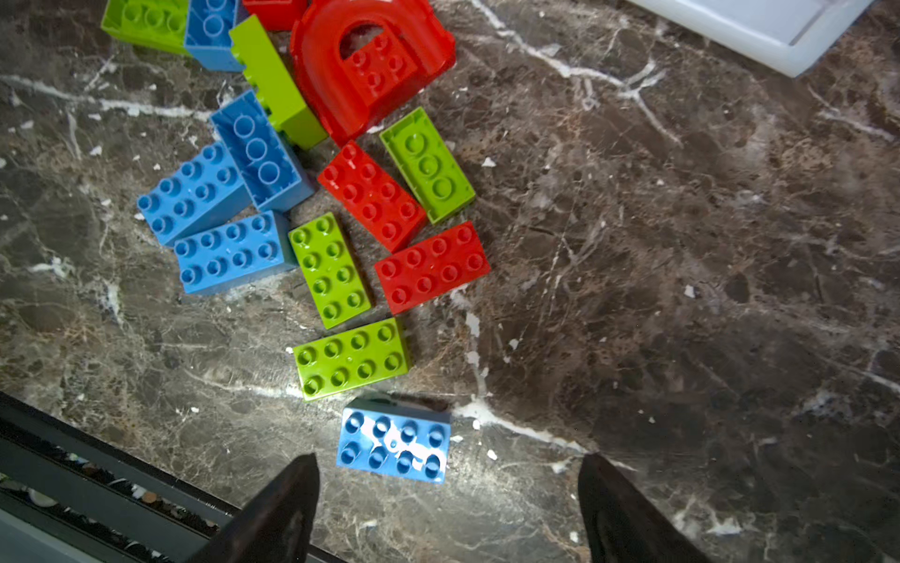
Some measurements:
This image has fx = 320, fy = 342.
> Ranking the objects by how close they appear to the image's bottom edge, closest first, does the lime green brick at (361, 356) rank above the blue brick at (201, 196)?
yes
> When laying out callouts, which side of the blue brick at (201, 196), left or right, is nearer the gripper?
right
